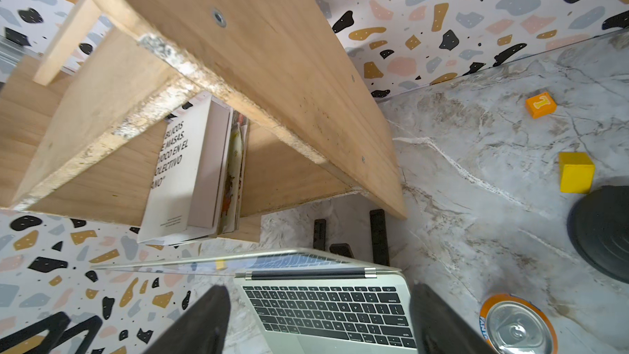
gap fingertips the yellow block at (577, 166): 0.423 m
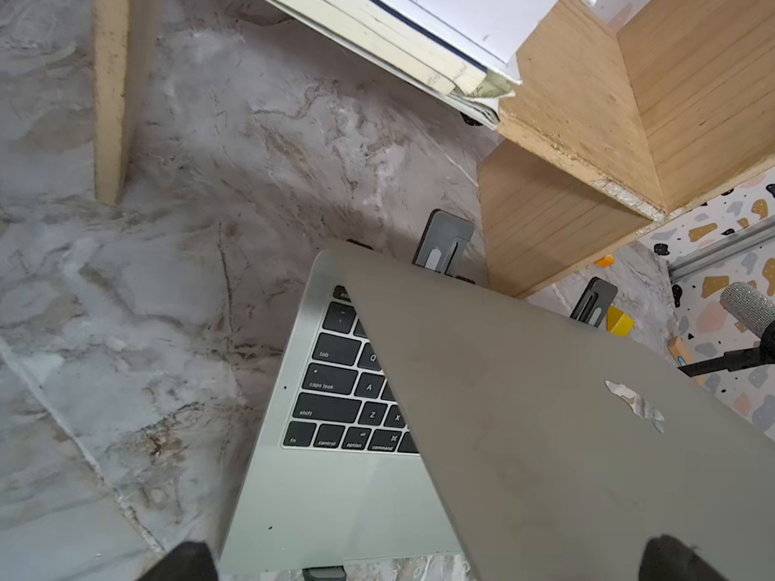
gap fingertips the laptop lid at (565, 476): 0.066 m
